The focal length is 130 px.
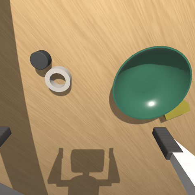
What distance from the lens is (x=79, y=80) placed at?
0.29 meters

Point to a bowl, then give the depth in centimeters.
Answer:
[152, 82], 28.9 centimeters

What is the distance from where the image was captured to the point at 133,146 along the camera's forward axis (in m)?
0.39

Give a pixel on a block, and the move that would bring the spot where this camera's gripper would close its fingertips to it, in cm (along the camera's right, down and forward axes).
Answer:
(178, 110), offset (19.9, 0.7, 20.5)

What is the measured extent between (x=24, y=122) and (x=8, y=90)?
0.09 m

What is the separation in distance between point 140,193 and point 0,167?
0.52 meters

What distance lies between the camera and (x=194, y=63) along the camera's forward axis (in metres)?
0.27

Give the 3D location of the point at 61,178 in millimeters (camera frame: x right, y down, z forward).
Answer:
(-124, 284, 455)

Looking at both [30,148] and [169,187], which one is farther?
[169,187]

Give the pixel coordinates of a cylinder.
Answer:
[40,59]

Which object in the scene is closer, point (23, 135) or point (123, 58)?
point (123, 58)

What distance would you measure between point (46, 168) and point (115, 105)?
318 millimetres

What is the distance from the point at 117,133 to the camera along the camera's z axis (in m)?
0.36

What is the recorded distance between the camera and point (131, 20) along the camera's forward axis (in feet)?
0.77

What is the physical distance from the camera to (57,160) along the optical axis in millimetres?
409

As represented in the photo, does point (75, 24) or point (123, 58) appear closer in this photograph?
point (75, 24)

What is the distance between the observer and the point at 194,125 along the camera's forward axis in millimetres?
356

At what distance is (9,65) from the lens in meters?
0.27

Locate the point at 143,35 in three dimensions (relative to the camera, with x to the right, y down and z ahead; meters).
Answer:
(0.088, -0.119, 0.247)

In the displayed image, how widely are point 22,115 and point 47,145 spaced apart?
113mm
